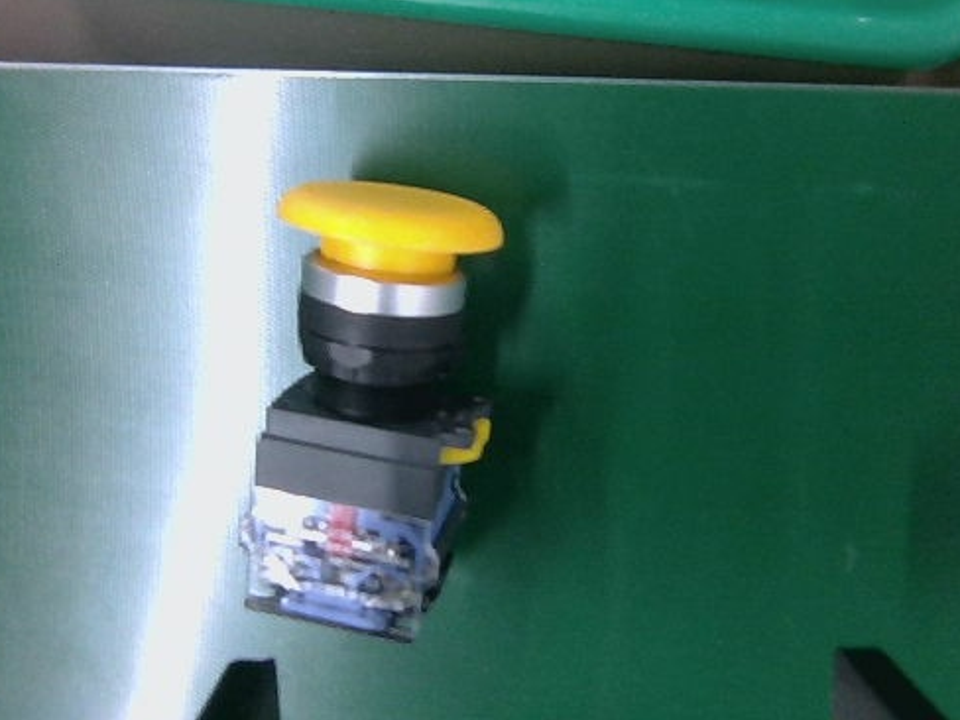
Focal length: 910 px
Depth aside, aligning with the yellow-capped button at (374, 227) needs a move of 1 inch to the left and 3 inches up.
